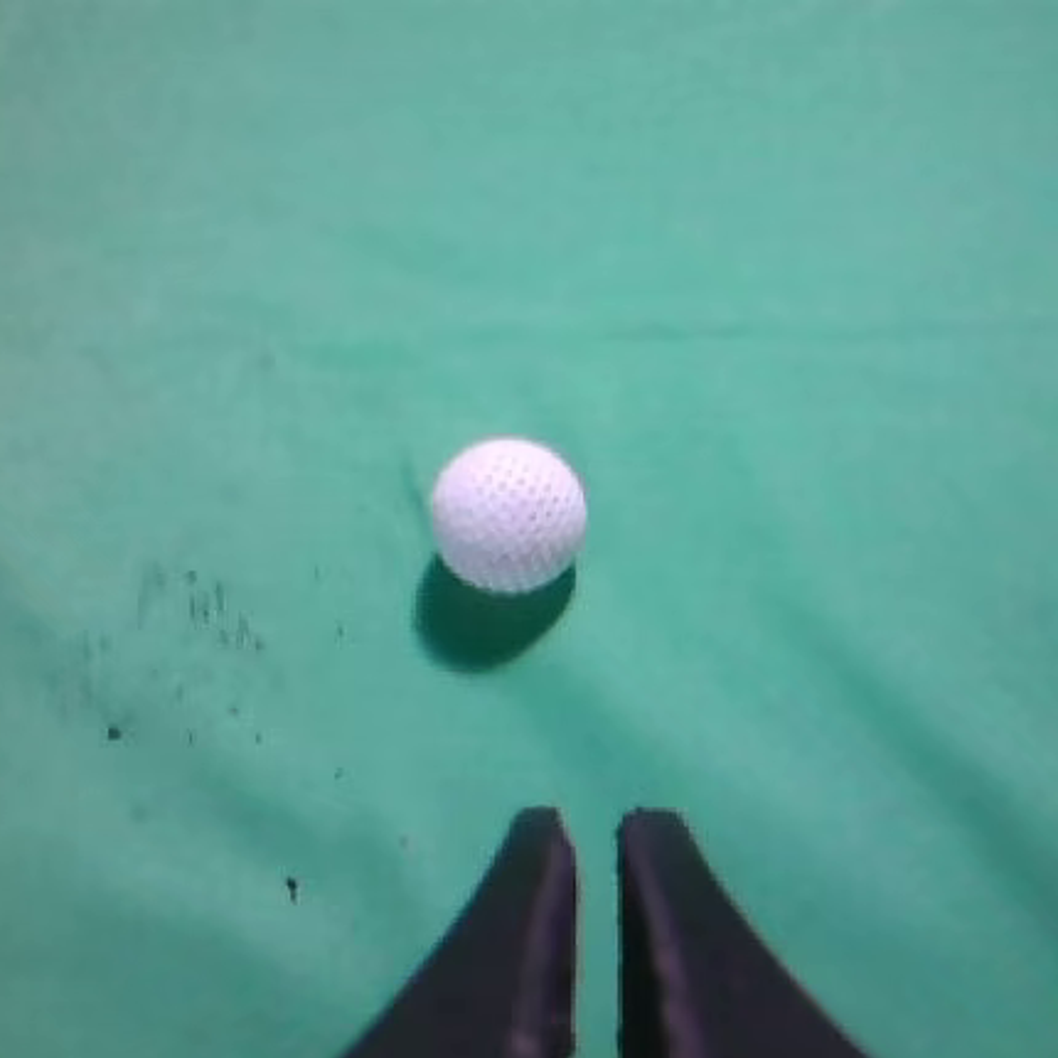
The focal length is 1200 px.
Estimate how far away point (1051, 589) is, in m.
0.306
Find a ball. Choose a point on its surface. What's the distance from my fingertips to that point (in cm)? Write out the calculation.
Where the fingertips would meet: at (584, 799), depth ≈ 12.1 cm
Ball: at (508, 517), depth ≈ 29.1 cm
Forward = object depth - fingertip depth = 29.1 - 12.1 = 17.0 cm
Right of the fingertips ≈ -2.0 cm
Down from the fingertips ≈ -3.2 cm
Straight-line distance = sqrt(forward^2 + right^2 + down^2) = sqrt(17.0^2 + (-2.0)^2 + (-3.2)^2) = 17.4 cm
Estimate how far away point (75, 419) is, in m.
0.361
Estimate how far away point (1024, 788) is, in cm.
28.3
